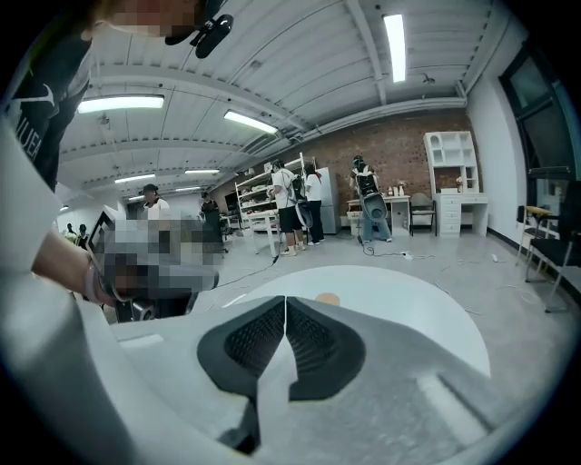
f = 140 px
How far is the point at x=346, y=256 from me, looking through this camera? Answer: 1.94 metres
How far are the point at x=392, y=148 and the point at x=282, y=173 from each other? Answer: 2.52 metres
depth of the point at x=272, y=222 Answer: 2.70 metres
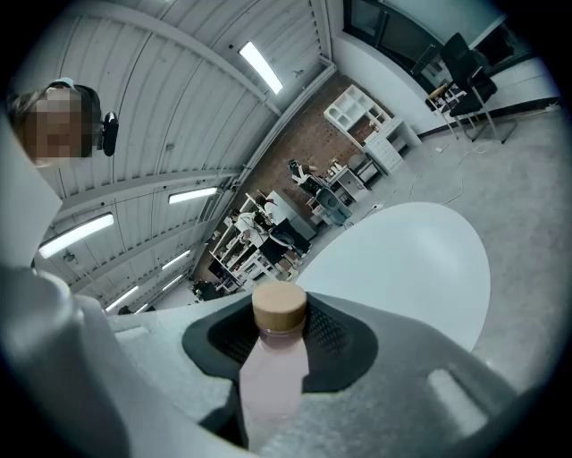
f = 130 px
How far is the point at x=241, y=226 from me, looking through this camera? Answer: 2.25 metres
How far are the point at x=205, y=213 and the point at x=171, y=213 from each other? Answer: 1.13 metres
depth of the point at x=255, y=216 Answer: 2.26 metres
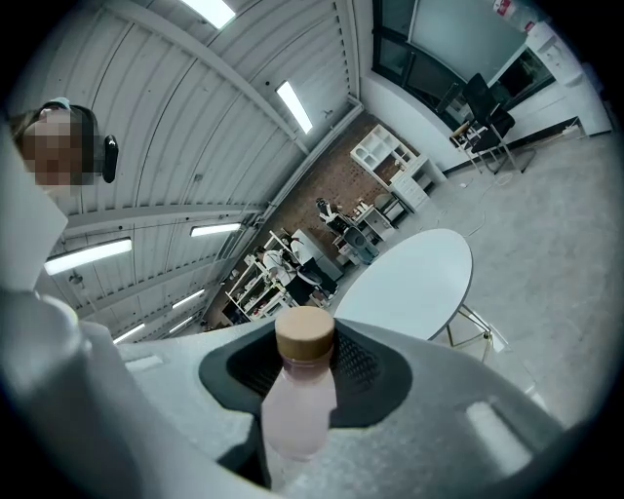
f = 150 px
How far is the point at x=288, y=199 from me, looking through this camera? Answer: 4.01 metres
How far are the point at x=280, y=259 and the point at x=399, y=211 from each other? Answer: 2.92 metres
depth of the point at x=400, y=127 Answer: 2.48 metres
